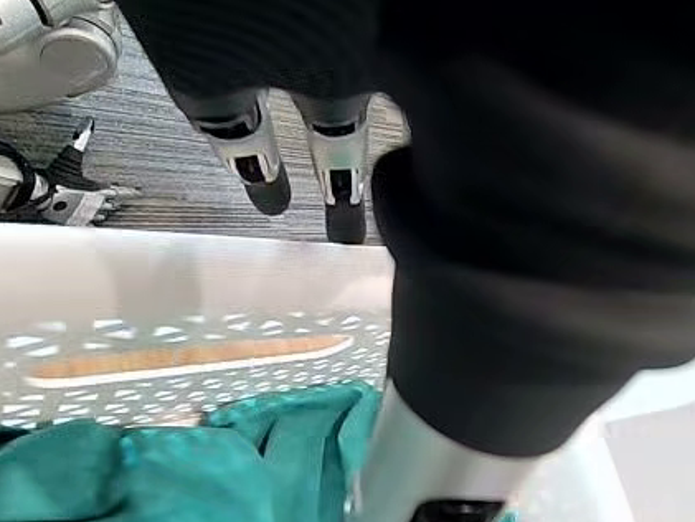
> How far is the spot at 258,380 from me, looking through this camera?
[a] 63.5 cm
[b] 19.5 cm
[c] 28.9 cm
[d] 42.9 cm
[b]
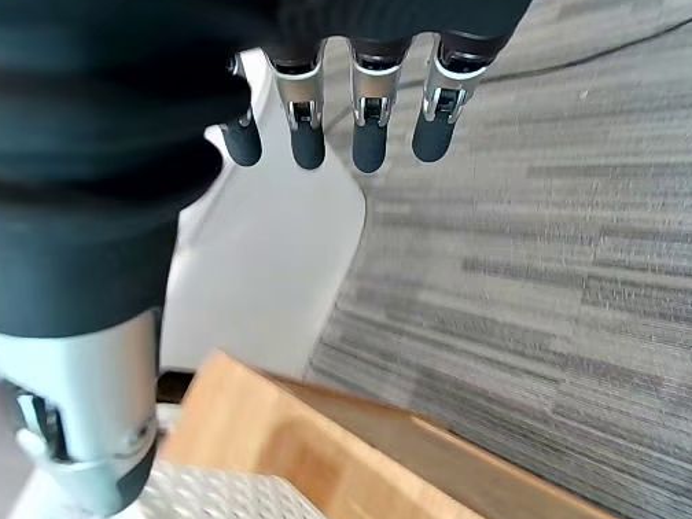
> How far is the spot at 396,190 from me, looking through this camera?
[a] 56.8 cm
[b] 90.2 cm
[b]
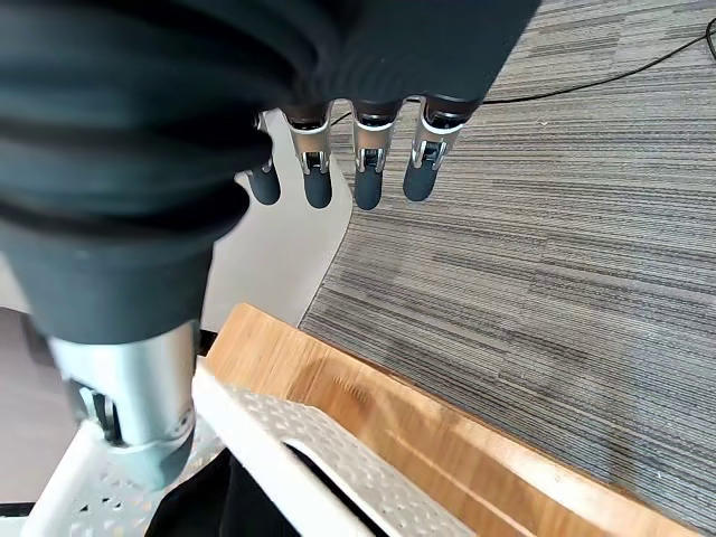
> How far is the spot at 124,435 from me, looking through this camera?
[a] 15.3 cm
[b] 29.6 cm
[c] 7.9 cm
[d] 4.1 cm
[c]
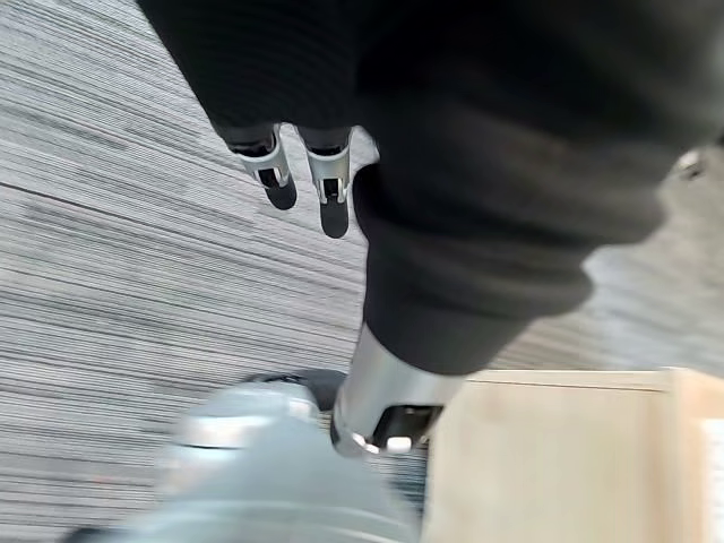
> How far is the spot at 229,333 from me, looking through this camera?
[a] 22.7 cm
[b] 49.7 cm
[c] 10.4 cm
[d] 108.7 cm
[b]
